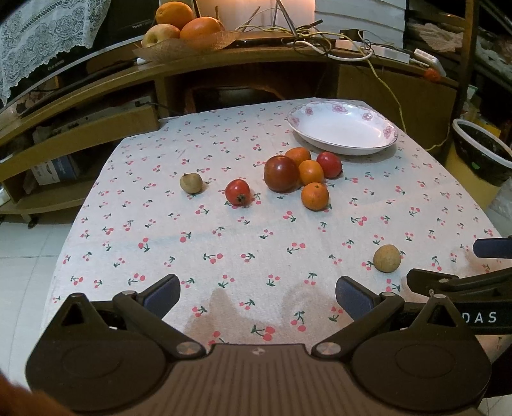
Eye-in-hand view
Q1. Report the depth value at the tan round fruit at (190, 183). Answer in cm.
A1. approx. 27.6 cm

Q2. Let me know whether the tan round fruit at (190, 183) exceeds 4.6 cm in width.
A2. no

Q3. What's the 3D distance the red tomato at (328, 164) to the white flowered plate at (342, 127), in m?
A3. approx. 0.146 m

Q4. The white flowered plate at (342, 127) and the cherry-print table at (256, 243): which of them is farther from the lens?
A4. the white flowered plate

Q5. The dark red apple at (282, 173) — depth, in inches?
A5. approx. 10.4 in

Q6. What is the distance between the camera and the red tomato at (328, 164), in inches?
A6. approx. 11.1 in

